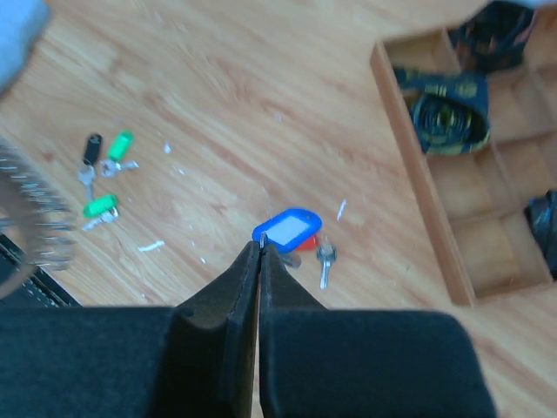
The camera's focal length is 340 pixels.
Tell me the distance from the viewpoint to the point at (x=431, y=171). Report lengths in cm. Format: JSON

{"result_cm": 43.4}

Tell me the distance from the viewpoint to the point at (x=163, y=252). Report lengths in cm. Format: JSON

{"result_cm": 43.5}

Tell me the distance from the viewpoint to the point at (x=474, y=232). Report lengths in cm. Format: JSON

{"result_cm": 41.3}

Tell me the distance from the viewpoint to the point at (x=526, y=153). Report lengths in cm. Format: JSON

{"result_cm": 42.9}

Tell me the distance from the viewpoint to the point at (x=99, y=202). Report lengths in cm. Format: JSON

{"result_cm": 45.2}

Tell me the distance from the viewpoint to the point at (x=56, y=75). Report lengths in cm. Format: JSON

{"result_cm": 51.6}

